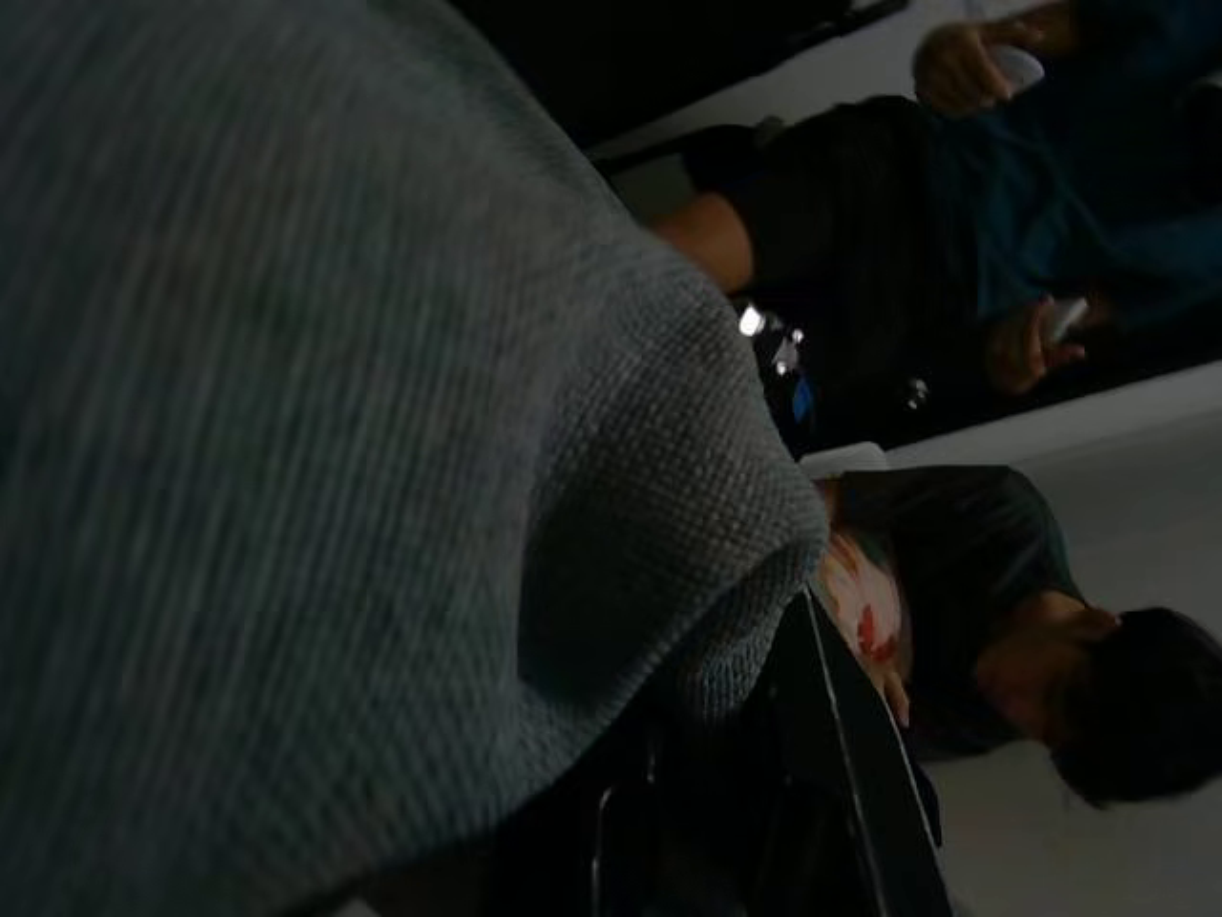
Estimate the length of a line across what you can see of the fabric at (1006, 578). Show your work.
Physical size ≈ 19.7 cm
Opposite edges: (912, 614), (1065, 556)
Apparent size = sqrt((1065 - 912)^2 + (614 - 556)^2) = 164 px
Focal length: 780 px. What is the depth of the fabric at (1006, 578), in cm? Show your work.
Depth = focal length * physical size / apparent size = 780 * 19.7 / 164 = 93.7 cm
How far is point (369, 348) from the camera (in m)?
0.05
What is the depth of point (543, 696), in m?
0.07
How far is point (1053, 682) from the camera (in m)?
0.90
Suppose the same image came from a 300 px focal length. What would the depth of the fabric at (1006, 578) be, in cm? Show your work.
Depth = focal length * physical size / apparent size = 300 * 19.7 / 164 = 36.0 cm
